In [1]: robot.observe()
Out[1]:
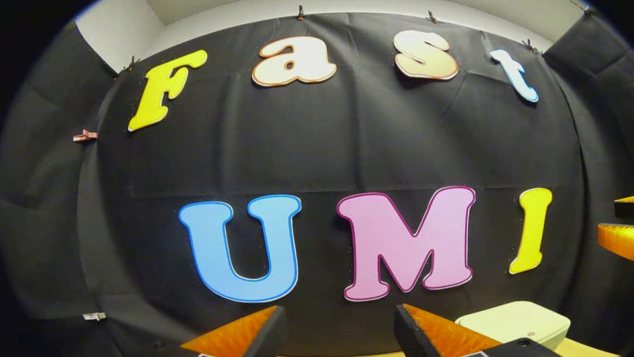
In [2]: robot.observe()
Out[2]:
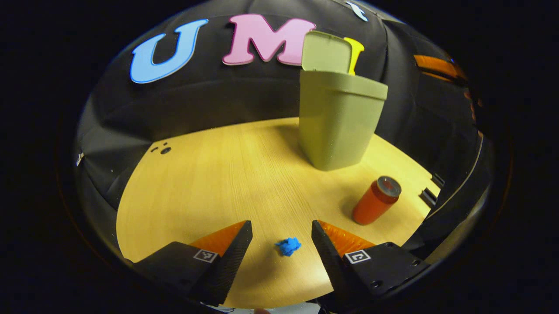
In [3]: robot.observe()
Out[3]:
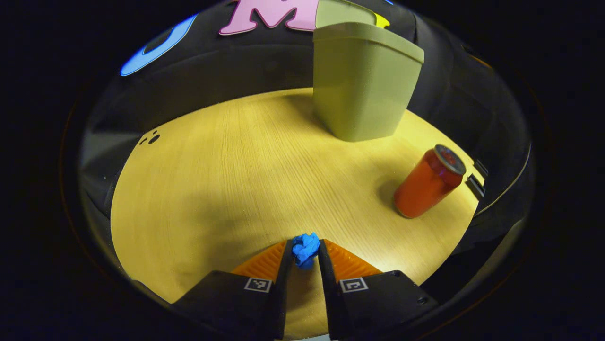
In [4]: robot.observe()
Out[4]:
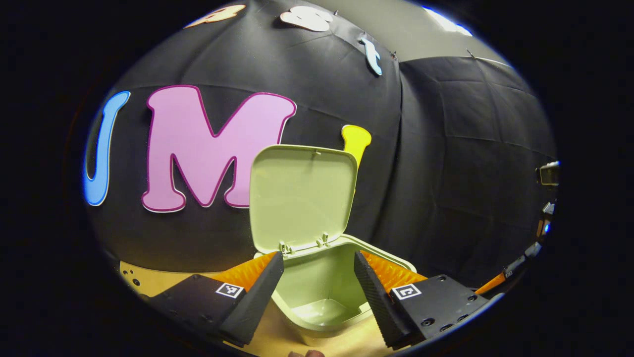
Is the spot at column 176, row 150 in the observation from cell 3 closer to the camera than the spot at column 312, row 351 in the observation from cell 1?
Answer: Yes.
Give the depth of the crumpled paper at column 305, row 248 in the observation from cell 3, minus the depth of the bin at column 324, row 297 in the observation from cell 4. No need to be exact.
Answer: -26 cm.
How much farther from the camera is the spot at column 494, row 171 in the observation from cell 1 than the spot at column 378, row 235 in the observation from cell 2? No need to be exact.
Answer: 29 cm.
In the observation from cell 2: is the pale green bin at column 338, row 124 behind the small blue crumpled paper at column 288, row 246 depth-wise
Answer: Yes.
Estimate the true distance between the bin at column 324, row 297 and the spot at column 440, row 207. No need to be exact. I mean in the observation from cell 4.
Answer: Approximately 71 cm.
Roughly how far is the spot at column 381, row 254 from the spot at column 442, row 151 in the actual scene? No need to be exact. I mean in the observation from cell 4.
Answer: Approximately 74 cm.
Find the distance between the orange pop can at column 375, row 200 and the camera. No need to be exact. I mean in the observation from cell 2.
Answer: Approximately 18 cm.
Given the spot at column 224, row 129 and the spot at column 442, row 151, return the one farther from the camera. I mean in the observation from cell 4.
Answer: The spot at column 442, row 151.
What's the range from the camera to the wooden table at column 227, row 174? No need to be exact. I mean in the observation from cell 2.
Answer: Approximately 34 cm.
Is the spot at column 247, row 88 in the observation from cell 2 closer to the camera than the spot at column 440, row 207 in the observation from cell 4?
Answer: Yes.
